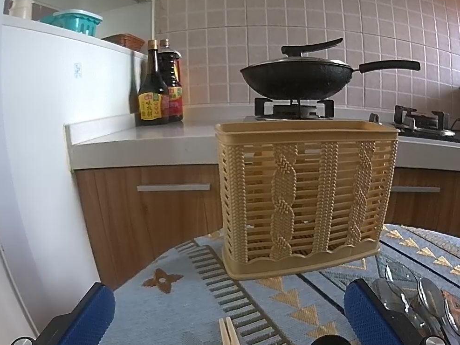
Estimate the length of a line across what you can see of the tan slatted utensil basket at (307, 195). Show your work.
Physical size ≈ 16.3 cm
Opposite edges: (305, 119), (314, 270)
Apparent size = √((314 − 305)² + (270 − 119)²) = 151 px
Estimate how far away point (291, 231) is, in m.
0.267
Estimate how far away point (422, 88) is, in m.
0.916
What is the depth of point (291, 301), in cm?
24.8
